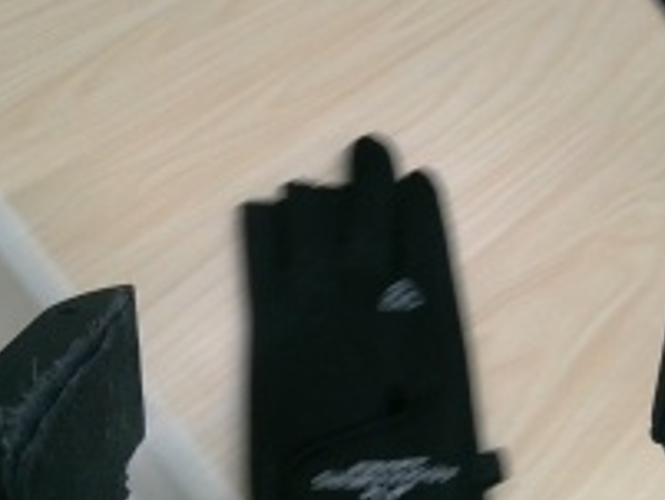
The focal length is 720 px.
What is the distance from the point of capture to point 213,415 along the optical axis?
0.289 meters

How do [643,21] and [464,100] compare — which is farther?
[643,21]

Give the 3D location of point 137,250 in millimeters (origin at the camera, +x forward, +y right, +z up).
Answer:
(326, -88, 0)

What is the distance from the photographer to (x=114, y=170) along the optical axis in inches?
13.68

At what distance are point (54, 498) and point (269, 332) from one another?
22.7 cm

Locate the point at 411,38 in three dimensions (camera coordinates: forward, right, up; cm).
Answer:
(42.3, 4.6, 12.2)

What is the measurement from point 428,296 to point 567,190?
117 millimetres

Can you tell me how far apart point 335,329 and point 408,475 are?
0.067 m

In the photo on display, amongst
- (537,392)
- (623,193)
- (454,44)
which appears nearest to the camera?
(537,392)

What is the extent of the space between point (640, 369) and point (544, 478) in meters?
0.073

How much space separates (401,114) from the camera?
0.389 metres

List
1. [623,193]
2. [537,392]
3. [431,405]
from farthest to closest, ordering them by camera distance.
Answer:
[623,193]
[537,392]
[431,405]

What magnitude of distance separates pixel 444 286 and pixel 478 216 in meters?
0.060

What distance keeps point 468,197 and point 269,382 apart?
146 millimetres

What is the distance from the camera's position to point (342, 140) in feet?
1.229

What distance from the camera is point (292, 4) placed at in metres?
0.425

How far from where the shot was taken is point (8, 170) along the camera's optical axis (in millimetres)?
340

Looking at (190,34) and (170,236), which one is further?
(190,34)

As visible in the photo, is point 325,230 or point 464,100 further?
point 464,100

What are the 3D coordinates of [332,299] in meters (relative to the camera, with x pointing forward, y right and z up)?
(0.305, 0.000, -0.021)

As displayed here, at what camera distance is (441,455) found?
269 mm

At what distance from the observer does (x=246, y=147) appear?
14.35 inches

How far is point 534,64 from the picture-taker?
42.3 cm
